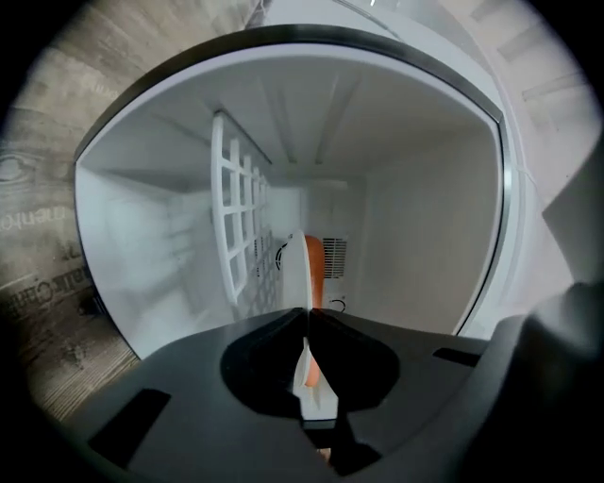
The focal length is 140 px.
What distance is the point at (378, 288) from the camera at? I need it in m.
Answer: I'd say 0.256 m.
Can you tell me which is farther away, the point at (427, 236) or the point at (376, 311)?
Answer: The point at (376, 311) is more distant.
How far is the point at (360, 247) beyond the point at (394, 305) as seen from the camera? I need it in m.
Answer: Roughly 0.110 m farther from the camera.
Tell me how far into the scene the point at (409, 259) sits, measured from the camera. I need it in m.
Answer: Close to 0.187 m.
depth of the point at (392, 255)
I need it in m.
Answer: The point at (392, 255) sits about 0.226 m away.
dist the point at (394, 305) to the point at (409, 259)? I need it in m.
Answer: 0.085 m or so.
